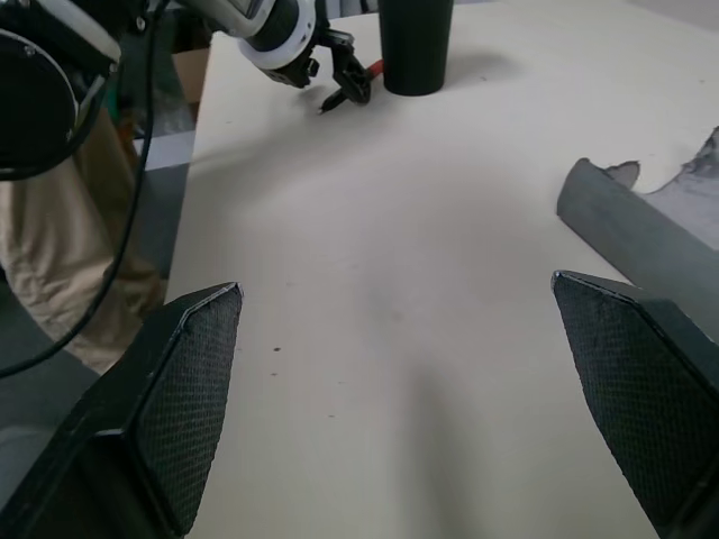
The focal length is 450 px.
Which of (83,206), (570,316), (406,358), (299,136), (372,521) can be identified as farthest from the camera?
(83,206)

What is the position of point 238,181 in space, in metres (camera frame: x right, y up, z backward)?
(-0.088, 0.067, -0.339)

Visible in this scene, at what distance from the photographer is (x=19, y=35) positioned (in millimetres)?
209

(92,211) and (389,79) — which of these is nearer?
(389,79)

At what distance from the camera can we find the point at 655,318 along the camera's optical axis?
7.0cm

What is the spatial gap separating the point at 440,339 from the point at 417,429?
0.160 feet

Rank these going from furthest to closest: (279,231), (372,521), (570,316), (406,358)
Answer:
(279,231) > (406,358) > (372,521) > (570,316)

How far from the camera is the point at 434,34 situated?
15.44 inches

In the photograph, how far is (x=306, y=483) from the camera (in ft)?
0.558

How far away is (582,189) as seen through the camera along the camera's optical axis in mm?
248

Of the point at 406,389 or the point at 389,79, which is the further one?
the point at 389,79

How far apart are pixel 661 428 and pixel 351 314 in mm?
173

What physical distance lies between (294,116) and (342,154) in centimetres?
8.8

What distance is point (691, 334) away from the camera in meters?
0.067

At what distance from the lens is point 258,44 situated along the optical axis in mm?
333

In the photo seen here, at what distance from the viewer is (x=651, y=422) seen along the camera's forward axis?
69mm

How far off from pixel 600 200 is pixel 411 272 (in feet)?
0.356

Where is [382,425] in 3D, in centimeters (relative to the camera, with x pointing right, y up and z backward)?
(1.2, -6.5, -18.6)

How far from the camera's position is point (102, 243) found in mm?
875

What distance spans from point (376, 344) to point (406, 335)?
0.050 ft

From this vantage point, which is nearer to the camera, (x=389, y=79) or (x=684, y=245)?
(x=684, y=245)

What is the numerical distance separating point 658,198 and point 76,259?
35.91 inches

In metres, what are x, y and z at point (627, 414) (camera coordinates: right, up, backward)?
(0.046, -0.025, -0.074)
